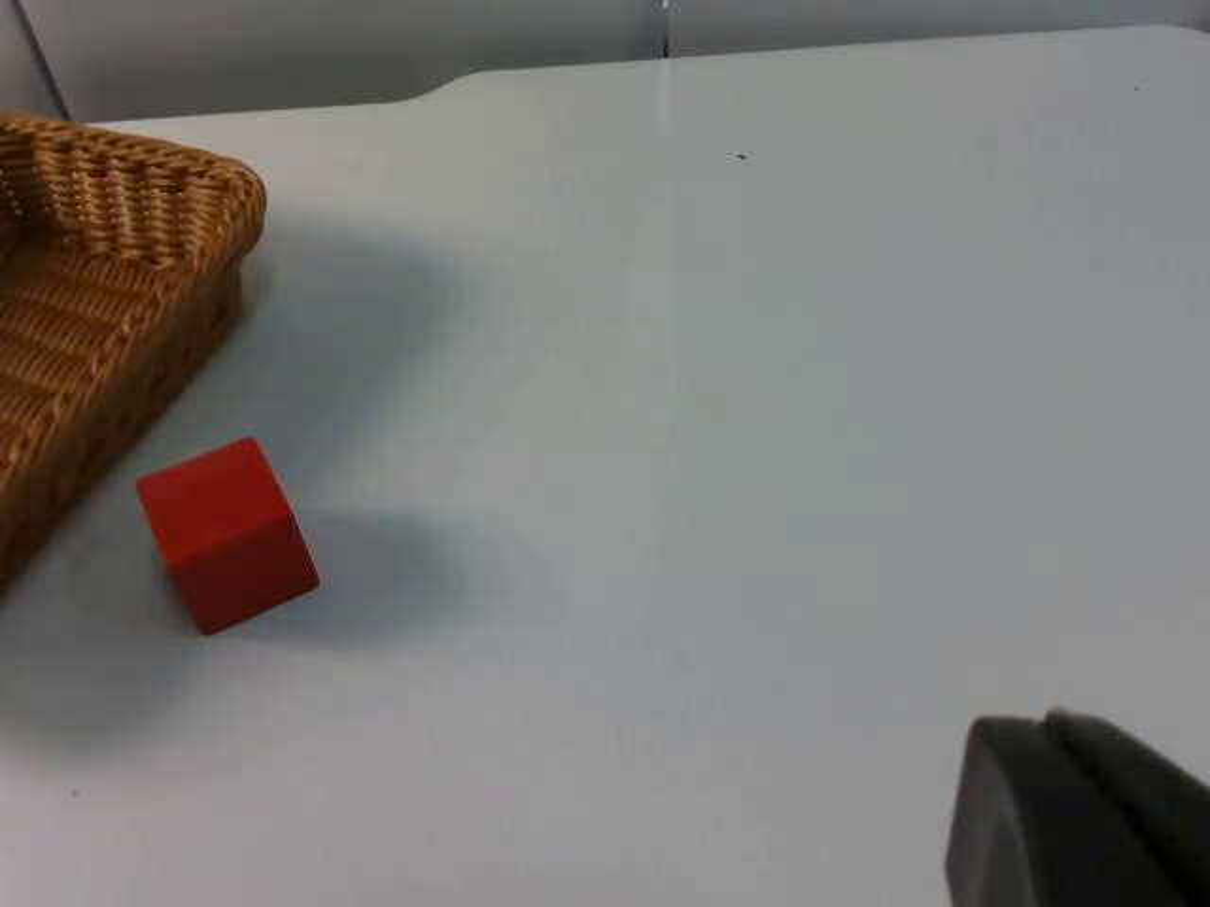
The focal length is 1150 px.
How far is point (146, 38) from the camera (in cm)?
75.4
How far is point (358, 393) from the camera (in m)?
0.557
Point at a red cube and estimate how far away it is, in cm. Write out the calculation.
Position in the image: (233, 548)
Endpoints: (195, 457), (259, 613)
Size in the image = sqrt((259 - 195)^2 + (613 - 457)^2) = 169 px
Physical size ≈ 6.8 cm
Distance = focal length * physical size / size in the image = 1150 * 6.8 / 169 = 46.3 cm
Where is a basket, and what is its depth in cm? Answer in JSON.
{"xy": [127, 231], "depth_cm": 60.8}
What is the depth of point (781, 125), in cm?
69.3
